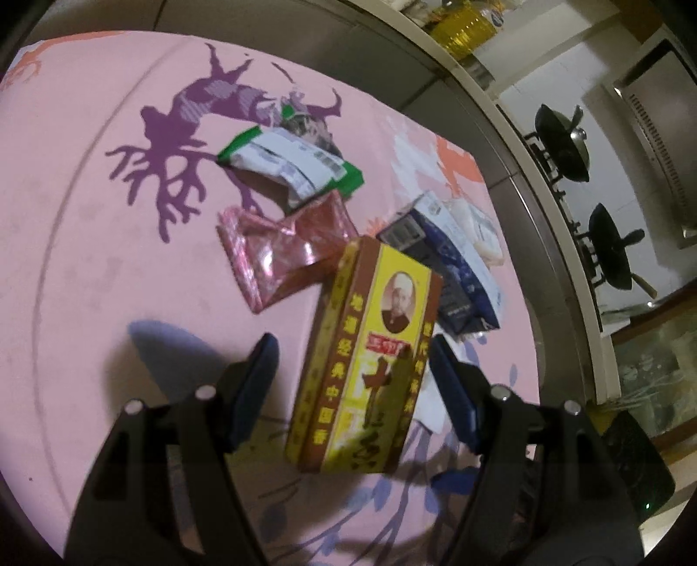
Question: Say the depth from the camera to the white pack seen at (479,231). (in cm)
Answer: The white pack seen at (479,231) sits about 26.4 centimeters away.

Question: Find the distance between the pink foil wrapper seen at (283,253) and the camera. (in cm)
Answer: I'd estimate 13.1 centimeters.

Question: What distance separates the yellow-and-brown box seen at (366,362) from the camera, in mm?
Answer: I'd say 124 millimeters.

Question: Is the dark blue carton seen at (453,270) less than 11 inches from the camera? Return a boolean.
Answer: True

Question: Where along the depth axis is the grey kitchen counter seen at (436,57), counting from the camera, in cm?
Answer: Maybe 52.6 centimeters.

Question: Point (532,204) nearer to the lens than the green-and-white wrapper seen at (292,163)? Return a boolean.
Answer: False

